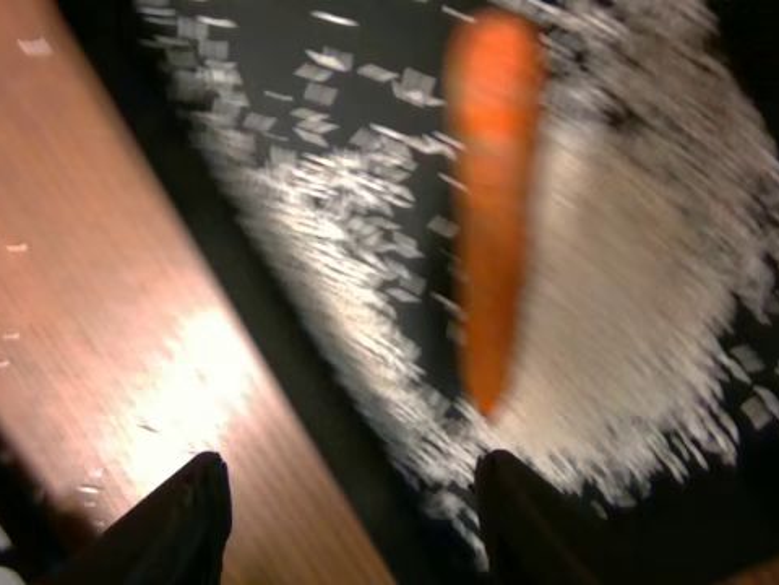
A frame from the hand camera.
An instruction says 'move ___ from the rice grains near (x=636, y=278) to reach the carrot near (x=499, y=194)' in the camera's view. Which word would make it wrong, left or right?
right

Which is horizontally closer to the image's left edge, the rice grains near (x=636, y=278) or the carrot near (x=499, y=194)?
the carrot

